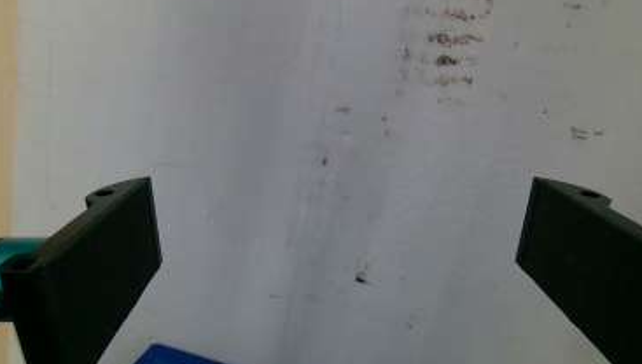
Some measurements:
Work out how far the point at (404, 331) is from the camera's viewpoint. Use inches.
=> 9.4in
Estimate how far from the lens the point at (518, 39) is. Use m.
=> 0.203m
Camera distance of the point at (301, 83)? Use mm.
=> 219mm
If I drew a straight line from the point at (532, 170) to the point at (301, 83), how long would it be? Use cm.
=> 13.8cm
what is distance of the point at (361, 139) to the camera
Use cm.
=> 22.0cm
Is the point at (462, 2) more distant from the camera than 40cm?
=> no
